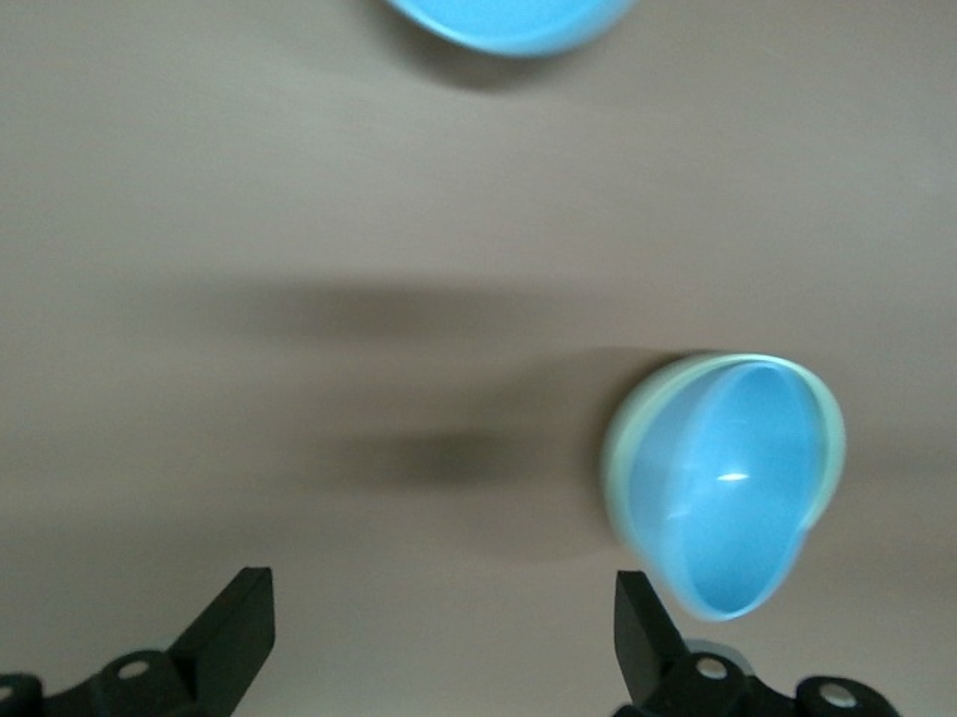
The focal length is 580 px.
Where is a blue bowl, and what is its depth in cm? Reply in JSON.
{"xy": [725, 447], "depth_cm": 34.0}
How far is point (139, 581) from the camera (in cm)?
32.5
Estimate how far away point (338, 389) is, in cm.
31.7
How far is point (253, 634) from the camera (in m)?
0.138
